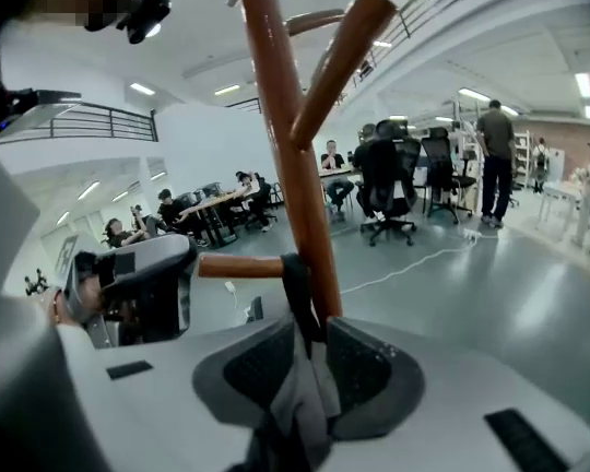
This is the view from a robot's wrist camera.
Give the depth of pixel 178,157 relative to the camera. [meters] 3.839
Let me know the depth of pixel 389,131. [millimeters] 1131
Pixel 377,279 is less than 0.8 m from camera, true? Nope
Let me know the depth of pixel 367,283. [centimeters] 119.9
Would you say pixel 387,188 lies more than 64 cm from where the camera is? Yep
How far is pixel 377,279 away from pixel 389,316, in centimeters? 37.4
